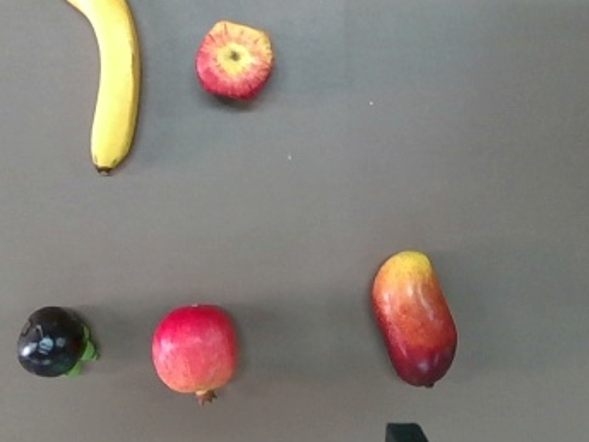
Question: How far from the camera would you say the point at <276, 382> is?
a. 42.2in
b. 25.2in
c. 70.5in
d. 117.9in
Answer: b. 25.2in

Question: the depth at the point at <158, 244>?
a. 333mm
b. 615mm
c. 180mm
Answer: b. 615mm

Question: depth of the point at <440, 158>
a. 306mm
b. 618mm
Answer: b. 618mm

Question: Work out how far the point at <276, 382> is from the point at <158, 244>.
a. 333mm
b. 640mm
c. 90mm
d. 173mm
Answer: d. 173mm

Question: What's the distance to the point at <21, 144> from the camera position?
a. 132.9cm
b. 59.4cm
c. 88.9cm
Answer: b. 59.4cm

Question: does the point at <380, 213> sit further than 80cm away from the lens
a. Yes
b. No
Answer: b. No

